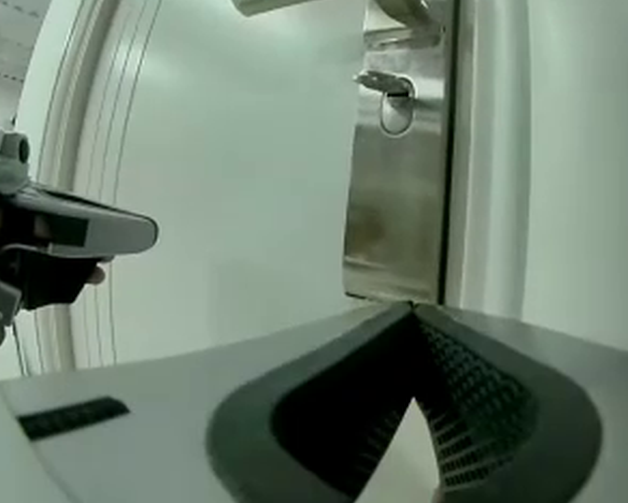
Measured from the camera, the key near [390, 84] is 0.192m away.
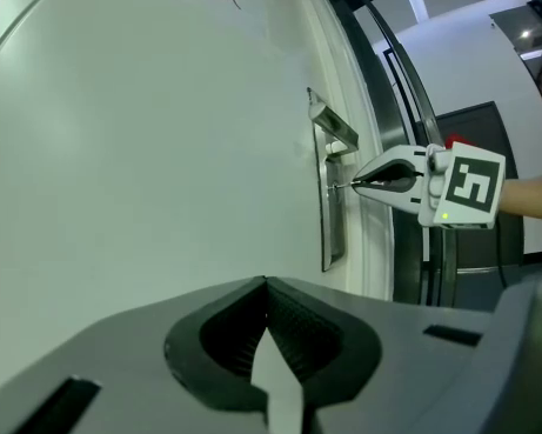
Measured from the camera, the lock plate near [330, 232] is 0.286m away.
